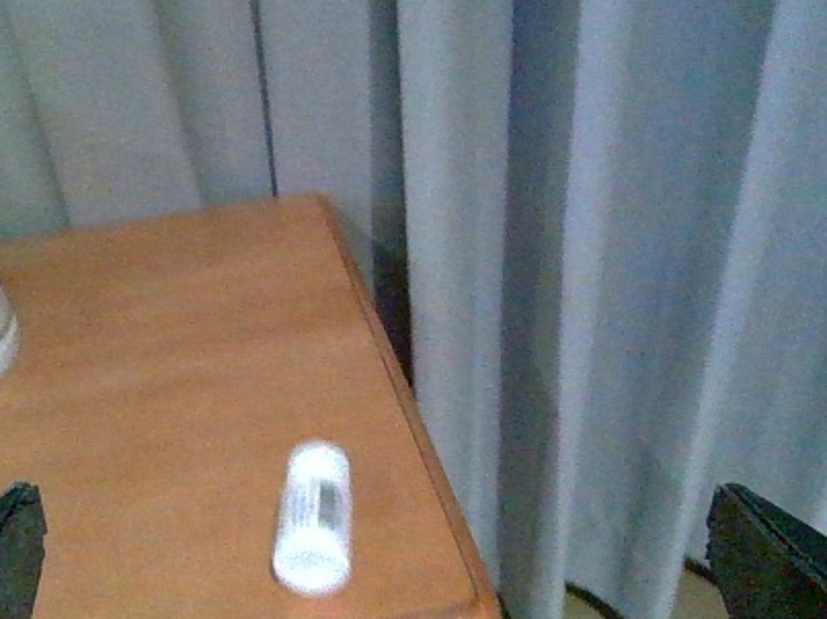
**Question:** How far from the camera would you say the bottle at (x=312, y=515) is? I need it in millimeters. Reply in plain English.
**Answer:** Somewhere near 323 mm.

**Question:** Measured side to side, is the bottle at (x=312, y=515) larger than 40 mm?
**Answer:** no

